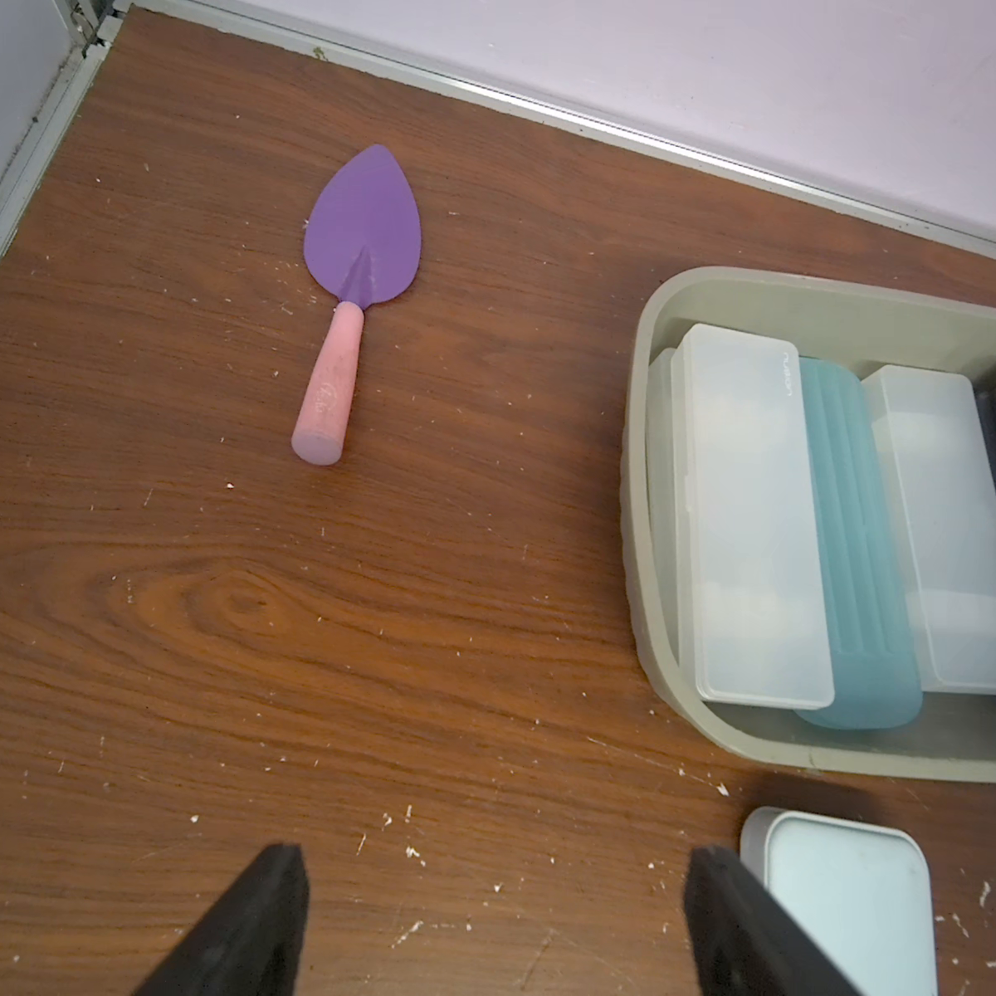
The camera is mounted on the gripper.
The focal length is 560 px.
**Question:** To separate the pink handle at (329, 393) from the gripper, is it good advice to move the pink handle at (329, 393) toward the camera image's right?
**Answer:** No.

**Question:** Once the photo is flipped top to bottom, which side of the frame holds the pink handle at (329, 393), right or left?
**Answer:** Left.

